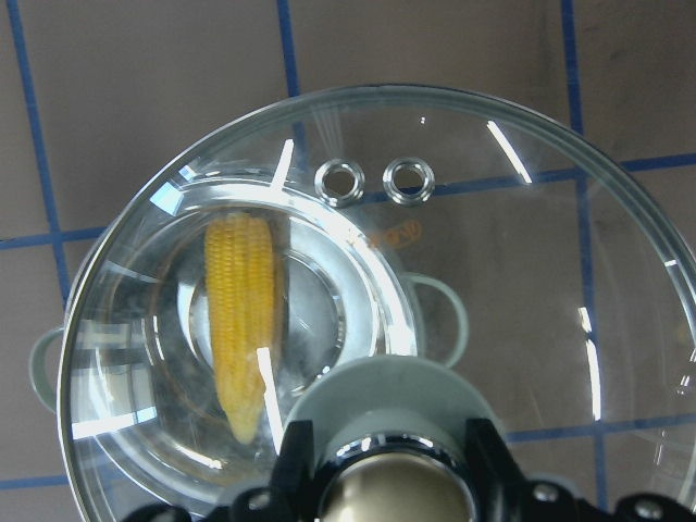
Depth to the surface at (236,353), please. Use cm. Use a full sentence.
As far as I can tell, the surface at (236,353) is 27.2 cm from the camera.
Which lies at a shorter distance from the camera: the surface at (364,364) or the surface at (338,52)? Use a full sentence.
Of the surface at (338,52) and the surface at (364,364), the one nearer the lens is the surface at (364,364).
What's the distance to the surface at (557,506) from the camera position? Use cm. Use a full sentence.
From the lens, the surface at (557,506) is about 10.5 cm away.
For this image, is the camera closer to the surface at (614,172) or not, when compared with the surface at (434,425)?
no
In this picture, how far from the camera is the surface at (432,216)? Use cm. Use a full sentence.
The distance between the camera and the surface at (432,216) comes out to 42.9 cm.
